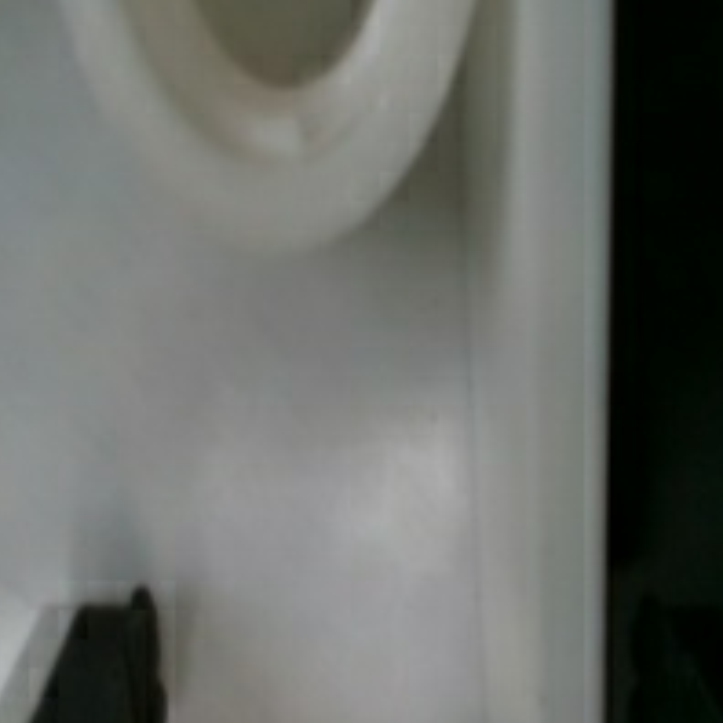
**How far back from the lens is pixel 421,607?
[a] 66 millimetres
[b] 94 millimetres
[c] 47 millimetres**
b

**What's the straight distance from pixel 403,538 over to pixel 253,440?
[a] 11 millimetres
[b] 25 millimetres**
b

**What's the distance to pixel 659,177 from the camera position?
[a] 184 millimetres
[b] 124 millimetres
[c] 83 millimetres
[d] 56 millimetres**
c

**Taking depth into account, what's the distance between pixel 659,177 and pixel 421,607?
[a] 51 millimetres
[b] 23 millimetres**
a

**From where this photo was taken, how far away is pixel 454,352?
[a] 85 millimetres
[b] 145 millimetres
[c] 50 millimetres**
a

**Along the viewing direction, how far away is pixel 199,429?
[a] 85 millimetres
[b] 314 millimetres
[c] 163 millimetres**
a

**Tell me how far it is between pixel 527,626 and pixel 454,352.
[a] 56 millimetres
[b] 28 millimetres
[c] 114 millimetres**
b

